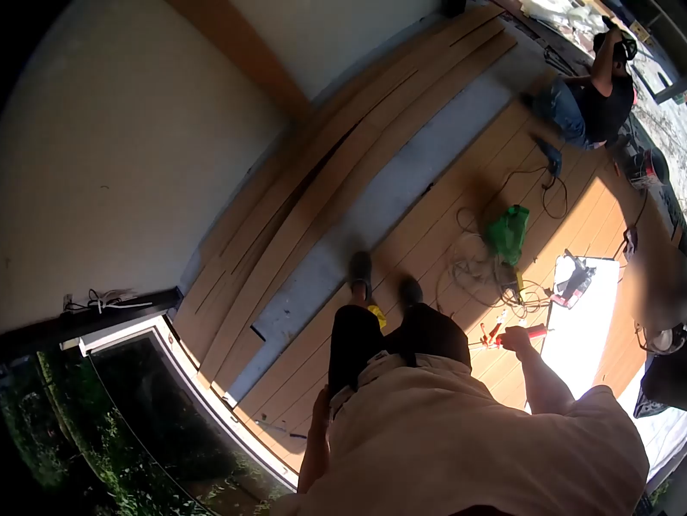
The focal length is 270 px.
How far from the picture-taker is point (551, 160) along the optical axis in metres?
1.141

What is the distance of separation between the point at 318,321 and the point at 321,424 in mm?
1060

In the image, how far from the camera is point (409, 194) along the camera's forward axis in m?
1.380

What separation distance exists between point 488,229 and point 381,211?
0.604 meters

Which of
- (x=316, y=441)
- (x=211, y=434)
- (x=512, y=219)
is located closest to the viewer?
(x=316, y=441)

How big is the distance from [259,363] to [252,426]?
58.1cm

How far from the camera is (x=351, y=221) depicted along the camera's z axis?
148.7 centimetres

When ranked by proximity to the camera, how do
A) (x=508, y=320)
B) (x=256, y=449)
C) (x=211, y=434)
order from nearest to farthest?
(x=508, y=320), (x=256, y=449), (x=211, y=434)

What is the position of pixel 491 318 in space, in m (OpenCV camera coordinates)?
(0.829, 0.343, 1.295)

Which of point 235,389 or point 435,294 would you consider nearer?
point 435,294

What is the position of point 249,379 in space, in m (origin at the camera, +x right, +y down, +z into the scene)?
(-0.727, 0.890, 1.739)

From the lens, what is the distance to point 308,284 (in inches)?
62.51

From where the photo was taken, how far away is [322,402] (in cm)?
60.6

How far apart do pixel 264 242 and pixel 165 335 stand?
129.1 centimetres

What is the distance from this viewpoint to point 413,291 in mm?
1413

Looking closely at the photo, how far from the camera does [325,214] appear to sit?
5.016 feet

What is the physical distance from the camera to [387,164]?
140.5 cm

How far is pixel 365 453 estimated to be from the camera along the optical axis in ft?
0.756

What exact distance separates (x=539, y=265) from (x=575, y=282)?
27.6 centimetres

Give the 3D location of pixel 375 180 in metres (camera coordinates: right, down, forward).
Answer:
(0.175, -0.432, 1.431)

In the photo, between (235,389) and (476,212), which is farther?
(235,389)

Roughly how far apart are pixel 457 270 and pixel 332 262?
709 mm

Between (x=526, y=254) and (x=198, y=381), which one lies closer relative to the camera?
(x=526, y=254)
